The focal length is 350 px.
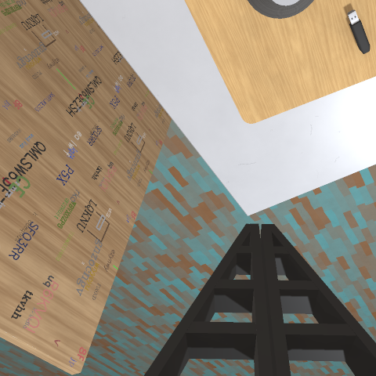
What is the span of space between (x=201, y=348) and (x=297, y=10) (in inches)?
10.95

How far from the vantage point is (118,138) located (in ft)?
2.97

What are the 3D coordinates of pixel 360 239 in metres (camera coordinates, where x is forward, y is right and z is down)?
(1.656, 0.865, 0.258)

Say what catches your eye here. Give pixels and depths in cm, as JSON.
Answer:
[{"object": "plug", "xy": [359, 32], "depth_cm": 35.9}]

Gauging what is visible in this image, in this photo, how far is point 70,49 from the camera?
88.9 centimetres

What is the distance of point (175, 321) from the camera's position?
2.35 metres

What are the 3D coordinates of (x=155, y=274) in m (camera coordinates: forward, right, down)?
(2.044, -0.184, 0.502)

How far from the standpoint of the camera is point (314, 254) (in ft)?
5.81

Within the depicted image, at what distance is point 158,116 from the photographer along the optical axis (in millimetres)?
1139

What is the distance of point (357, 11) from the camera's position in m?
0.36

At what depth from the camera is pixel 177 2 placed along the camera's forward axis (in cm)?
38.2

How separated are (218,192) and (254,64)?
3.909ft

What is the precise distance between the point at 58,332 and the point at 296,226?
4.320 ft

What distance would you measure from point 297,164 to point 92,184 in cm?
45.3

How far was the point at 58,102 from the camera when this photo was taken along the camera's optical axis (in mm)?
778
